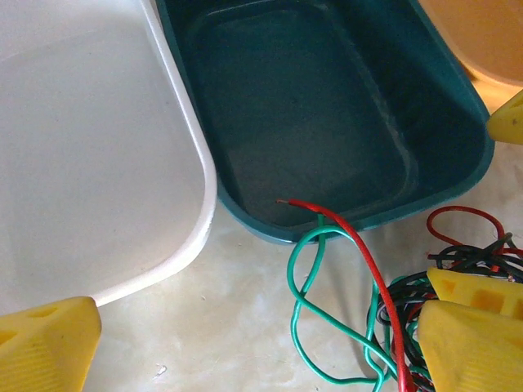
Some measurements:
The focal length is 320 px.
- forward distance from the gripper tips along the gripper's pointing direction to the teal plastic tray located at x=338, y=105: 194 mm.
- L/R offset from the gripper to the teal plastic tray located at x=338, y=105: Right by 64 mm.
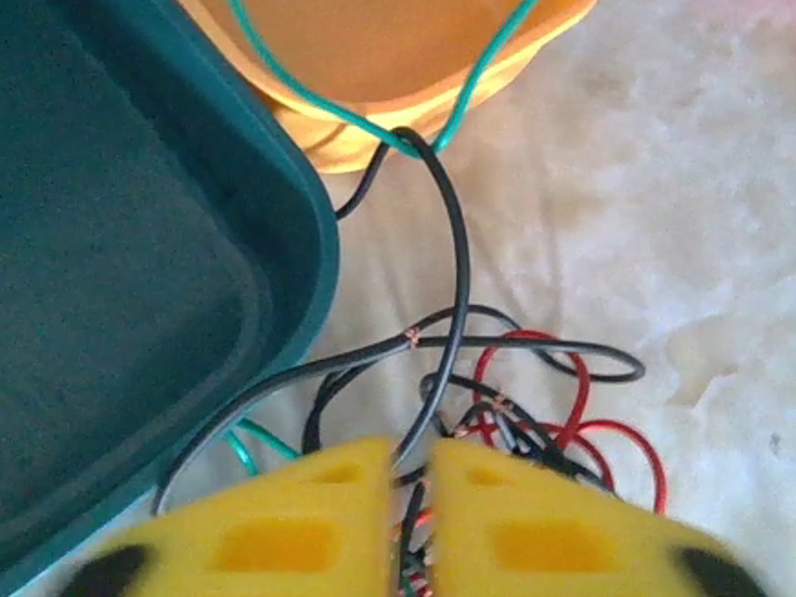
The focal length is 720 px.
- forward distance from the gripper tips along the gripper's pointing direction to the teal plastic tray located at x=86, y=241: 147 mm.
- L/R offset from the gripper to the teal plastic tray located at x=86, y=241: Left by 112 mm.
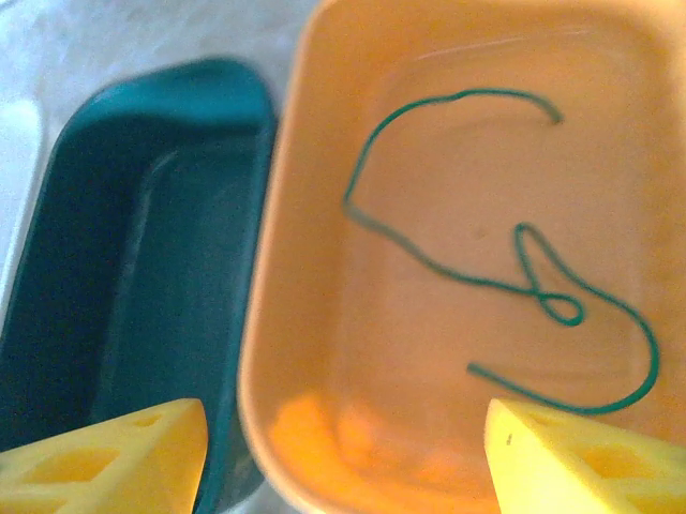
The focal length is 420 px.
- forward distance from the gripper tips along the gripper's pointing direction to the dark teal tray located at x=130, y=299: 181 mm.
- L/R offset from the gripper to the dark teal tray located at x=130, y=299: Left by 147 mm.
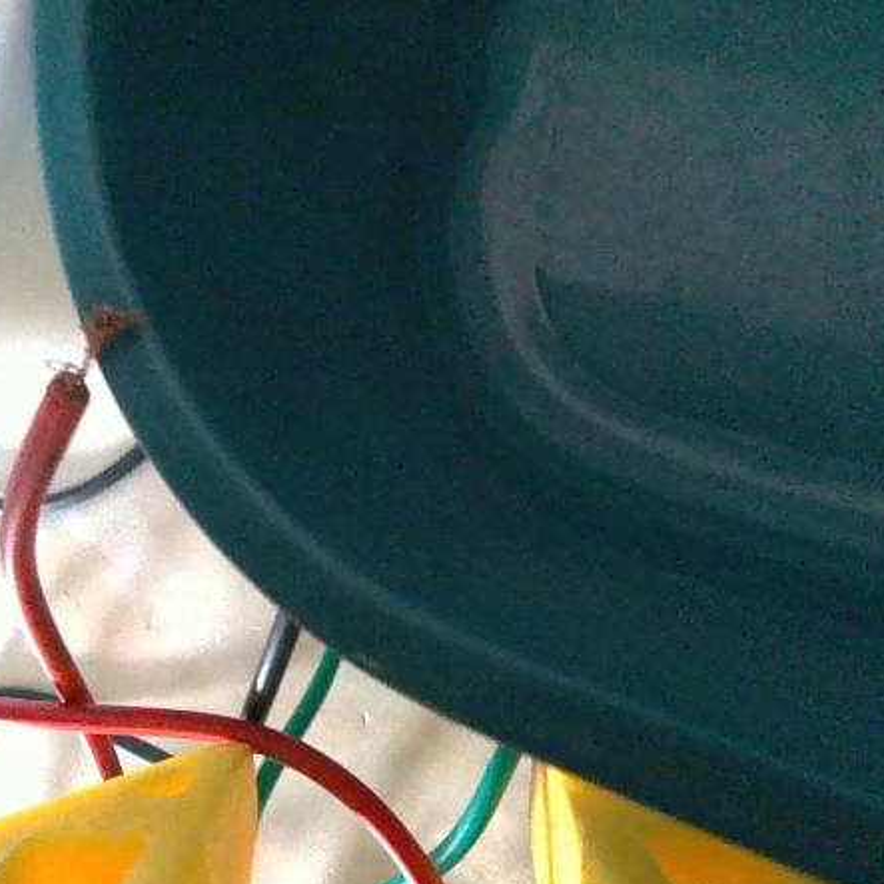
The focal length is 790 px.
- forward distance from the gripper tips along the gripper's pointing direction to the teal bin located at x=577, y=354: 34 mm.
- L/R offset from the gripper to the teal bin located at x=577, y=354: Right by 25 mm.
